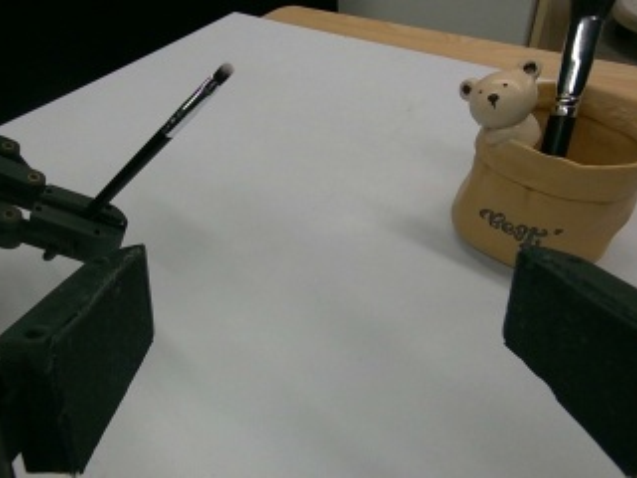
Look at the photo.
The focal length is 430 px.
the larger black brush located at (572,76) distance from viewpoint (inches) = 8.5
the spot at (164,230) depth (inches) = 11.9
3D distance between the larger black brush located at (572,76) and the spot at (506,60) (inches) = 10.0
